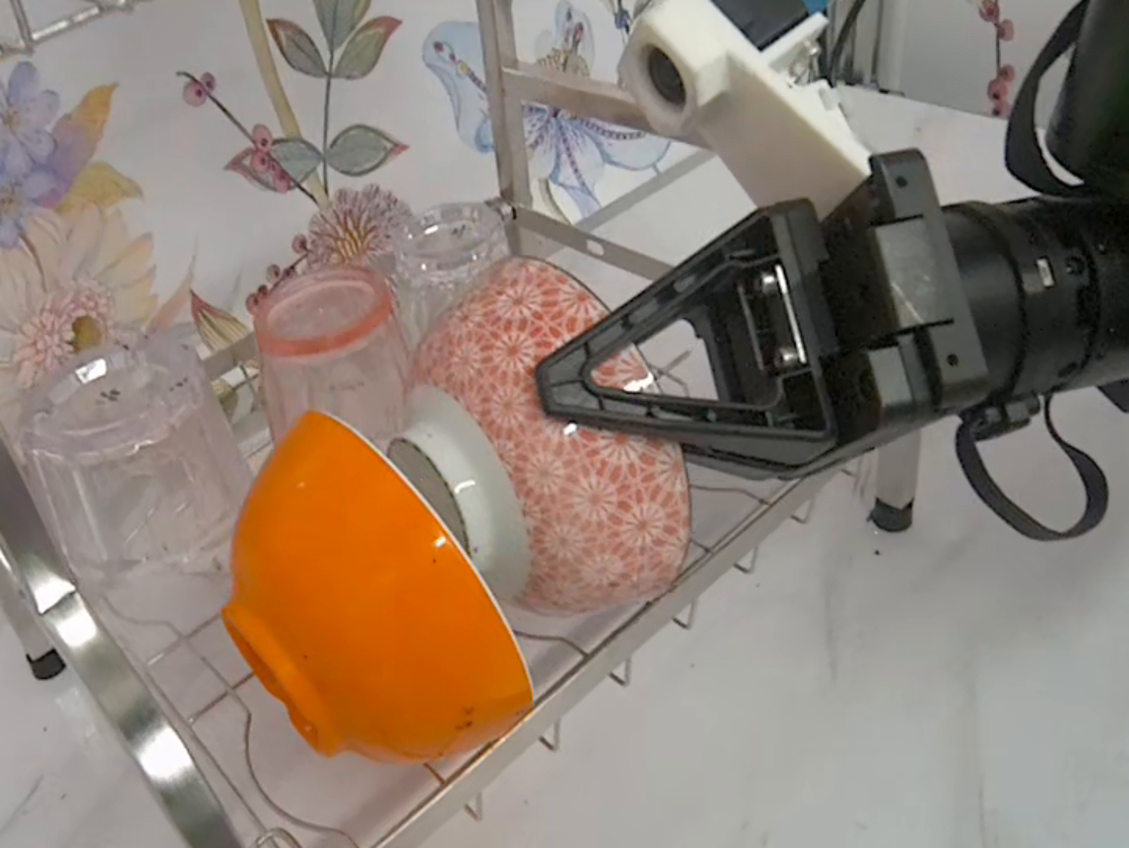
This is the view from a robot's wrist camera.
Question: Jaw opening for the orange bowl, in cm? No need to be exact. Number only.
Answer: 7

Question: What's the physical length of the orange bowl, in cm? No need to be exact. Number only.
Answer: 10

